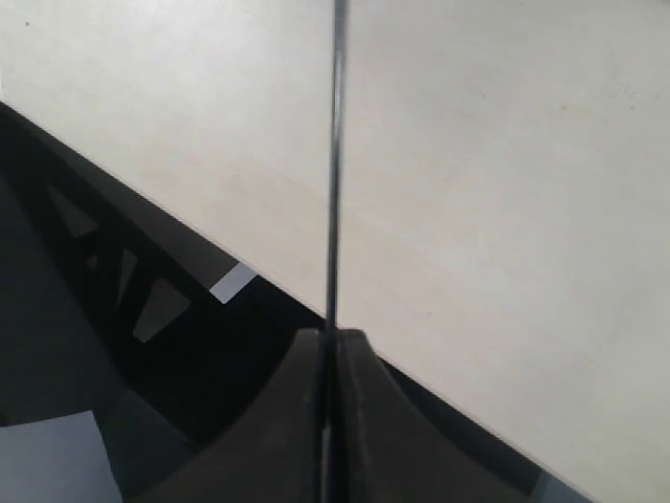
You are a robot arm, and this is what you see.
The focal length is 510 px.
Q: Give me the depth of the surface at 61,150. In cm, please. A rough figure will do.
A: 29 cm
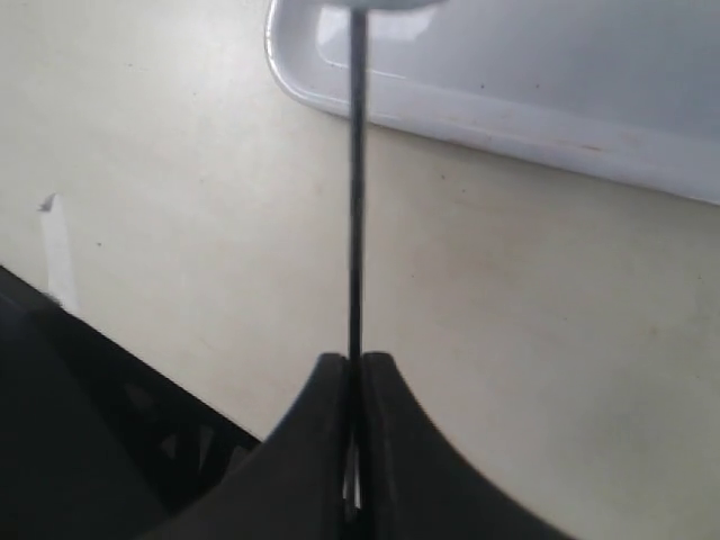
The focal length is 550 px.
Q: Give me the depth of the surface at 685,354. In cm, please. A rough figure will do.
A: 17 cm
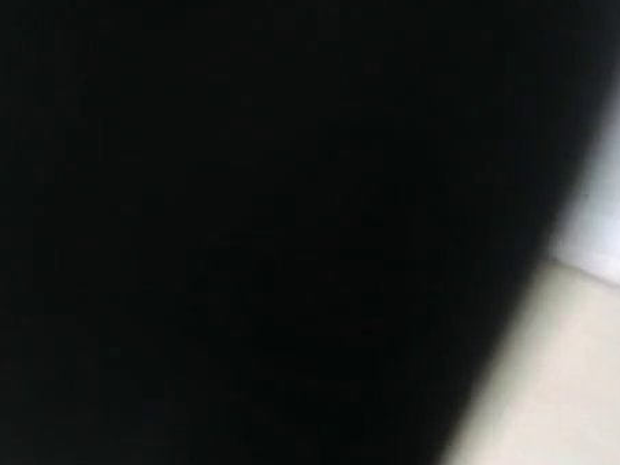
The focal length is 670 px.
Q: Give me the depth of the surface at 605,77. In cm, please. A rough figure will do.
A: 21 cm
